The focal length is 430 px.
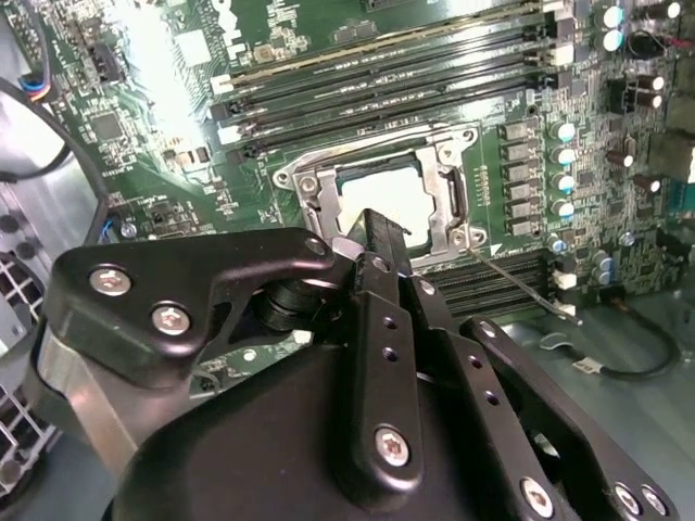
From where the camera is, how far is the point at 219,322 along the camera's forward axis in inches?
3.75

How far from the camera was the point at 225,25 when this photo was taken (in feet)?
0.620

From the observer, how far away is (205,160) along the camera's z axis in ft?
0.705

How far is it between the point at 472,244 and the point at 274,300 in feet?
0.522

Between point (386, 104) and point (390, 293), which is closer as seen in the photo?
point (390, 293)

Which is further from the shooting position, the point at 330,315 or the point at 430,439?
the point at 330,315

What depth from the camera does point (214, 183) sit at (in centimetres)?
22.1

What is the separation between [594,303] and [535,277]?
0.048m

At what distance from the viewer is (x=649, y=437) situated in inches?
7.27

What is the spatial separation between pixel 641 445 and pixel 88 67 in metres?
0.298

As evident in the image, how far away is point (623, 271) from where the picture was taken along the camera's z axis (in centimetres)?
25.1

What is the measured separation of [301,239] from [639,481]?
0.299ft

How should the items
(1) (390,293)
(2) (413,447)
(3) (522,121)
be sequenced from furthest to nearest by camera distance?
(3) (522,121) → (1) (390,293) → (2) (413,447)

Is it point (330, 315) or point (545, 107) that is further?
point (545, 107)

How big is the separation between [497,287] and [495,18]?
5.50 inches

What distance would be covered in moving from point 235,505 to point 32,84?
20.7cm

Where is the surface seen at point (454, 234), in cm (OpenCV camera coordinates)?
(5.8, -1.2, 23.0)

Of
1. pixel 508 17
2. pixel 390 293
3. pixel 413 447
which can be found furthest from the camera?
pixel 508 17

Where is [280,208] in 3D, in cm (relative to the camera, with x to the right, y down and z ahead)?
(-3.5, -2.6, 22.8)

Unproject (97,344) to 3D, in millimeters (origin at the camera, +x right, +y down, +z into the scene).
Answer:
(-38, 13, 66)

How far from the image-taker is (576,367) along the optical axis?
227 mm

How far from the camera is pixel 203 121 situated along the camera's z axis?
207 mm

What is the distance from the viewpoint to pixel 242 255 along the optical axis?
0.095 meters
